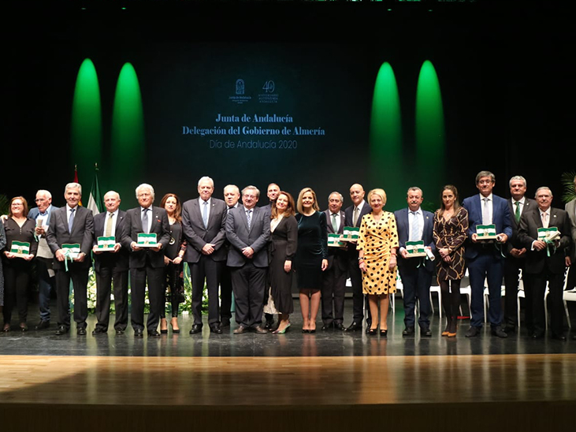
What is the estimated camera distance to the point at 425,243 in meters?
6.44

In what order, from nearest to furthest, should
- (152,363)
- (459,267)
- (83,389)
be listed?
(83,389)
(152,363)
(459,267)

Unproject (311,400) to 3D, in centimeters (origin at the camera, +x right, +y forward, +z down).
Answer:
(14, 359, 107)

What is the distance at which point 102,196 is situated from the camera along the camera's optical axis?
32.9 ft

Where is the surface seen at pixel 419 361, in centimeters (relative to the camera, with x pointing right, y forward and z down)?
(105, 498, 116)

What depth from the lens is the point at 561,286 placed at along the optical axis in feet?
20.5

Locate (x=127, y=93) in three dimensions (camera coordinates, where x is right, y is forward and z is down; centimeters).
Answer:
(-264, 1009, -201)

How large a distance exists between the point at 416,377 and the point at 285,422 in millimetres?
1745

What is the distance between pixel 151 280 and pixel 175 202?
0.89m

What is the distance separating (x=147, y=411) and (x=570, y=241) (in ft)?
15.9

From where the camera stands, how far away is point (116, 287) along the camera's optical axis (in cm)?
640

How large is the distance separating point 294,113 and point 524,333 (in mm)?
5195

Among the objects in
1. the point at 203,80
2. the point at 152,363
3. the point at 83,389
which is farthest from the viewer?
the point at 203,80

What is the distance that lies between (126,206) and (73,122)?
1.63 metres

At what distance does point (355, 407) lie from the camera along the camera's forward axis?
285 centimetres

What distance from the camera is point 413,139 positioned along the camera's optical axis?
1047 cm

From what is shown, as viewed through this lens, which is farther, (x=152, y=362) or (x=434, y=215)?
(x=434, y=215)

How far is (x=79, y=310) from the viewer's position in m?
6.45

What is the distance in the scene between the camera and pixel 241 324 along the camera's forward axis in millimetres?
6624

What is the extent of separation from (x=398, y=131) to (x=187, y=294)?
14.9ft

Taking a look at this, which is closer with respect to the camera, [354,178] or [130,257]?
[130,257]

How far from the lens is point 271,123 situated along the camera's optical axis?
10.1 meters

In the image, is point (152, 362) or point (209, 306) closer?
point (152, 362)
